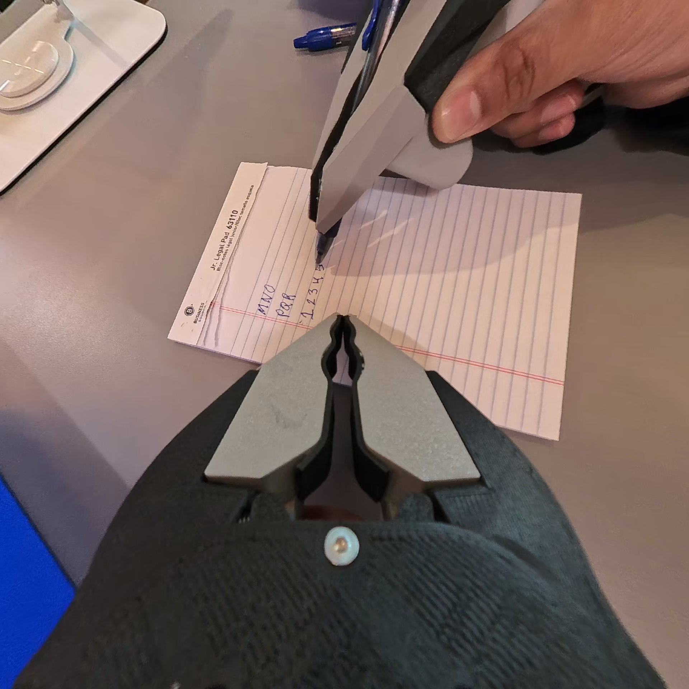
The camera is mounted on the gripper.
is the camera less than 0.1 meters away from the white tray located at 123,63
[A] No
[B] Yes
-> A
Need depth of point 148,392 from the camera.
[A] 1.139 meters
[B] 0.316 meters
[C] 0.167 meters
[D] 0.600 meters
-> C
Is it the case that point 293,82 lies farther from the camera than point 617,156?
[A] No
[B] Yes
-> B
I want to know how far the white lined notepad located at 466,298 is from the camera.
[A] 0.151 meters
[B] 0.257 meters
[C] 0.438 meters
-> A
